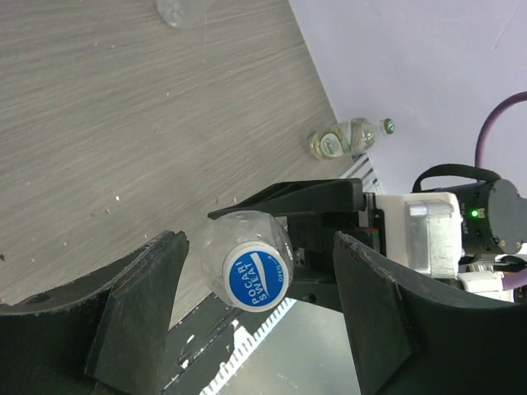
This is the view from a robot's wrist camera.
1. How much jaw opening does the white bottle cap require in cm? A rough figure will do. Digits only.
3
